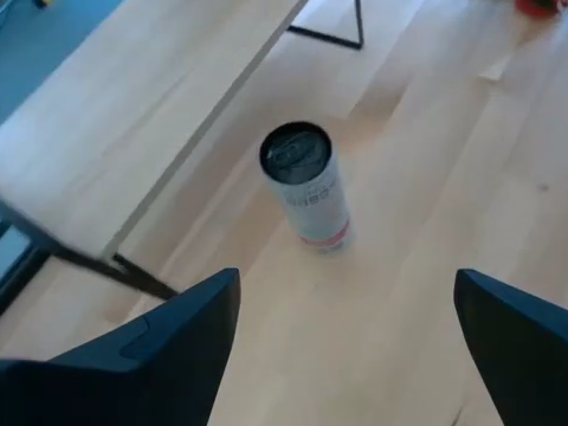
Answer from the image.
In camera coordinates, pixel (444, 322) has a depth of 34cm.
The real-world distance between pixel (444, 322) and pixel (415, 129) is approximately 22cm.
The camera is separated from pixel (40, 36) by 219cm.
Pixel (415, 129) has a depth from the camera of 44cm.
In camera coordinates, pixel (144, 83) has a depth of 36cm.
